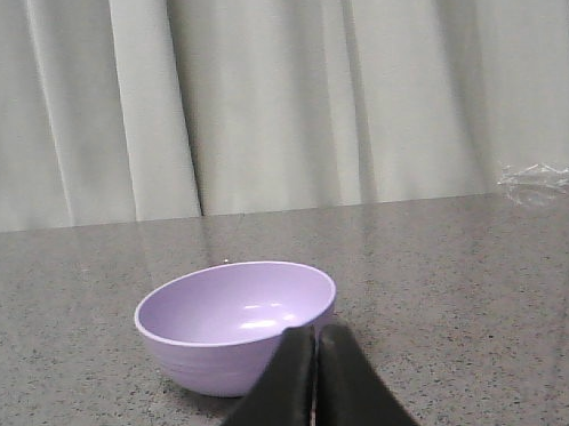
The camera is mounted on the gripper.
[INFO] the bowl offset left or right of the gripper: 7.6 centimeters left
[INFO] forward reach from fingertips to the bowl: 26.6 centimeters
